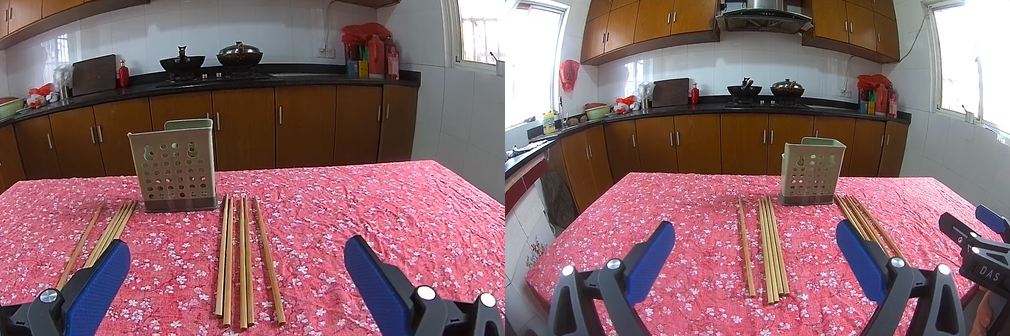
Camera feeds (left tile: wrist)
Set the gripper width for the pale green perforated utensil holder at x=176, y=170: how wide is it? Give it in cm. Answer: 13.1 centimeters
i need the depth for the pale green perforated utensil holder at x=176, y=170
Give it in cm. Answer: 40.6 centimeters
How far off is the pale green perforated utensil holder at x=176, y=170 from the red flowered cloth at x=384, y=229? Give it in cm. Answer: 34.5 centimeters
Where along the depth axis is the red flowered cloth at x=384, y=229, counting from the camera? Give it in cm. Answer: 34.6 centimeters
